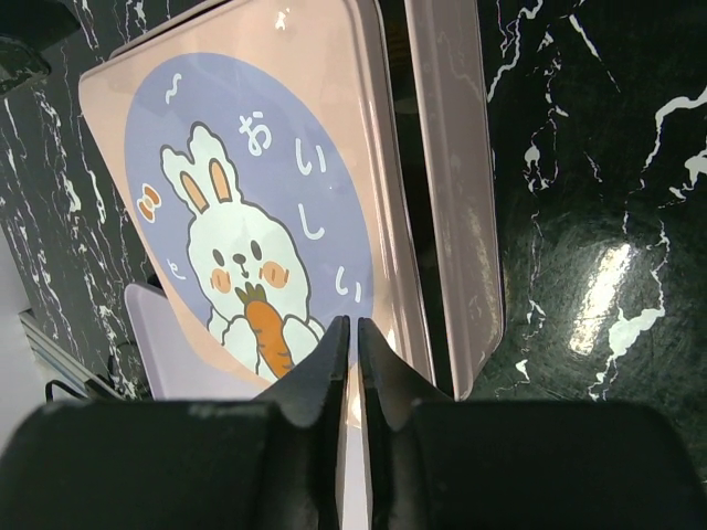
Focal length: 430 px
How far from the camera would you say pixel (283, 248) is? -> Around 184 millimeters.
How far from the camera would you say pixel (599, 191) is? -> Around 168 millimeters.
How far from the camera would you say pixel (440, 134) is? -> Around 144 millimeters.
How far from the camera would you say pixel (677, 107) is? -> Around 145 millimeters.
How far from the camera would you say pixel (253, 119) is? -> Around 164 millimeters.
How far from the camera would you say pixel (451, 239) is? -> Around 155 millimeters.
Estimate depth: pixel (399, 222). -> Around 146 millimeters.
